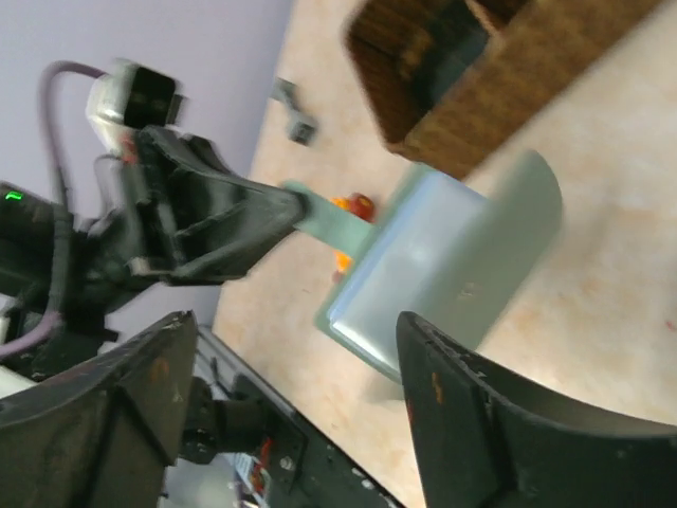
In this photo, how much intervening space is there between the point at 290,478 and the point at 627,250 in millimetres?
400

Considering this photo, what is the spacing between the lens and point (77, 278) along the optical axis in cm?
31.0

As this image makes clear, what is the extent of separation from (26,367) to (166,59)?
22.33 inches

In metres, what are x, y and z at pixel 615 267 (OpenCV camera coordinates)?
(0.168, 0.008, 0.290)

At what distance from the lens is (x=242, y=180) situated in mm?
254

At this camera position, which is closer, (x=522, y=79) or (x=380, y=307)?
(x=380, y=307)

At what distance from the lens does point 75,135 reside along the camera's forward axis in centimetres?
66.7

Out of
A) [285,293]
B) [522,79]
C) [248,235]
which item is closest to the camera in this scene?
[248,235]

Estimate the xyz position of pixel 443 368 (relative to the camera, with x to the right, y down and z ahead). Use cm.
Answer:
(2.3, 2.6, 10.5)

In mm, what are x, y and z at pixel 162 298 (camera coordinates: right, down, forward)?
(-308, 79, 777)

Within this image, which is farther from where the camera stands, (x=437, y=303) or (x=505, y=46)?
(x=505, y=46)

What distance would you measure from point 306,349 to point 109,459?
46.6 centimetres

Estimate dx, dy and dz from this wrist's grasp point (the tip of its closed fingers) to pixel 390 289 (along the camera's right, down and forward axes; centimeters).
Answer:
(4.0, -0.4, 7.6)

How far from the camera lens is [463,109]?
1.085ft

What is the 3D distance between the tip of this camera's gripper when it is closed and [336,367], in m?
0.354

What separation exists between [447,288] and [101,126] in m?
0.242

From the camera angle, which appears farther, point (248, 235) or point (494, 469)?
point (248, 235)

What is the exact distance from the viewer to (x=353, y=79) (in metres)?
0.572

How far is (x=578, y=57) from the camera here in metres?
0.316

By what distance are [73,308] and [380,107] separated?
0.297 metres

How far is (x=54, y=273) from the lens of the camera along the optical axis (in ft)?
0.950

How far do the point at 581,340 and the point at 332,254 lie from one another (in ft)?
0.954

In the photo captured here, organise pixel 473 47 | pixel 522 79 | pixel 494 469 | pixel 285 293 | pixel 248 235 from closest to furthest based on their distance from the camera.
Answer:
1. pixel 494 469
2. pixel 248 235
3. pixel 522 79
4. pixel 473 47
5. pixel 285 293

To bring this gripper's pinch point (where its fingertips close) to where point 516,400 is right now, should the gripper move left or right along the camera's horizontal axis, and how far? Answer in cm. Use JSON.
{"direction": "right", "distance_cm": 4.6}

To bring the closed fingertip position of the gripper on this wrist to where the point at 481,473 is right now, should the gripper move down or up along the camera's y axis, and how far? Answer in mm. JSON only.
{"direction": "down", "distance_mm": 17}

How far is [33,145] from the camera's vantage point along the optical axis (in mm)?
638

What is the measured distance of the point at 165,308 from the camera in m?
0.782
